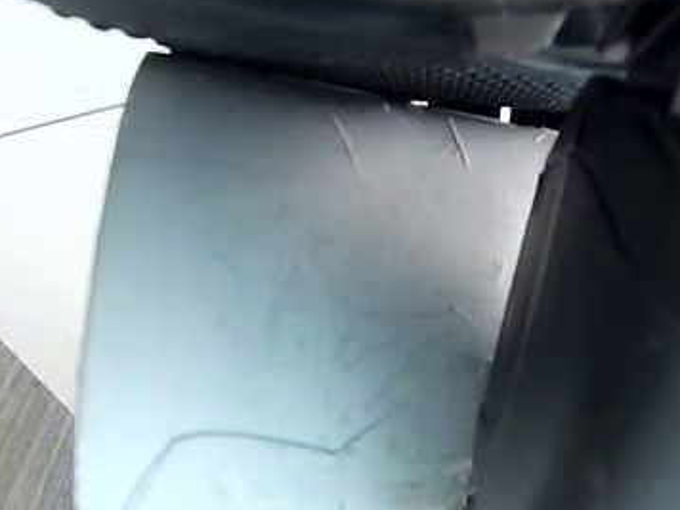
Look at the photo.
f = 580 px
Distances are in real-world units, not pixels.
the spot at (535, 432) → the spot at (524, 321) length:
1.3 centimeters
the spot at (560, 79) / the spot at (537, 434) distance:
4.4 centimeters
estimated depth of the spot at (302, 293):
8.3 centimeters
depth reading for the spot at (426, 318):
8.1 centimeters
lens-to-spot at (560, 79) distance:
6.9 centimeters
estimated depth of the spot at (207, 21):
6.6 centimeters
